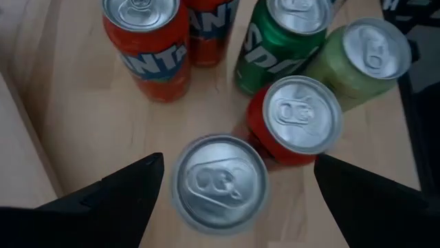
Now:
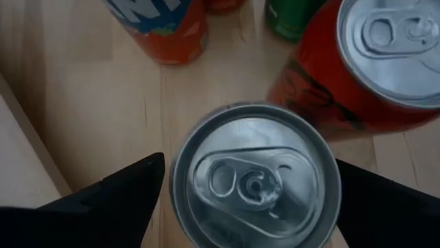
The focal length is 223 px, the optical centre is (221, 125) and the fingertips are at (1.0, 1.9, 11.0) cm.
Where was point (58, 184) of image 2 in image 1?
[54, 185]
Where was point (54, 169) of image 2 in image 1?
[51, 172]
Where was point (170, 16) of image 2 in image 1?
[166, 72]
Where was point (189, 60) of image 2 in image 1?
[173, 99]
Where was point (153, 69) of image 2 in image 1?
[143, 101]
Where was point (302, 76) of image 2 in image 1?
[247, 127]
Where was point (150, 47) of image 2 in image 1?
[145, 88]
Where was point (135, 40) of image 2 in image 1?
[135, 81]
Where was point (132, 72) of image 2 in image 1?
[125, 102]
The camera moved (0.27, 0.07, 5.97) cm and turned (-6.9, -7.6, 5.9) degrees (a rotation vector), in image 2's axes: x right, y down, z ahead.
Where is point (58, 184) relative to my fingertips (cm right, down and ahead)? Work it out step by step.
Match in image 1: (54, 185)
Lens distortion: small
Without the rotation = (54, 185) rotated by (6.9, 7.6, -5.9) degrees = (105, 167)
Shift in x = 105 - 58 = 47 px
Pixels from centre = 105 - 221 = -116 px
Depth = (focal length × move right - pixels from centre × move ahead) / shift = (223 × 0.27 - (-116) × 5.97) / 47 = (60.21 - (-692.52)) / 47 = 752.73 / 47 = 16.0 cm
Right of the camera = (x - centre x) × depth / focal length = (58 - 221) × 16.0 / 223 = -11.7 cm
Down from the camera = (y - centre y) × depth / focal length = (184 - 125) × 16.0 / 223 = 4.2 cm
From the fingertips = (right, down, depth) - fingertips = (-11.7, 4.2, 16.0) - (1.0, 1.9, 11.0) = (-12.7, 2.3, 5.0) cm
Would closing now pinch that exact spot? no
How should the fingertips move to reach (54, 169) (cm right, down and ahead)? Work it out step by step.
Match in image 1: (51, 172)
Lens distortion: small
Without the rotation = (51, 172) rotated by (6.9, 7.6, -5.9) degrees = (100, 156)
Shift in x = 100 - 54 = 46 px
Pixels from centre = 100 - 221 = -121 px
Depth = (focal length × move right - pixels from centre × move ahead) / shift = (223 × 0.27 - (-121) × 5.97) / 46 = (60.21 - (-722.37)) / 46 = 782.58 / 46 = 17.0 cm
Right of the camera ≈ -12.9 cm
Down from the camera ≈ 3.3 cm
From the fingertips = (right, down, depth) - fingertips = (-12.9, 3.3, 17.0) - (1.0, 1.9, 11.0) = (-13.9, 1.4, 6.0) cm
Would closing now pinch that exact spot? no
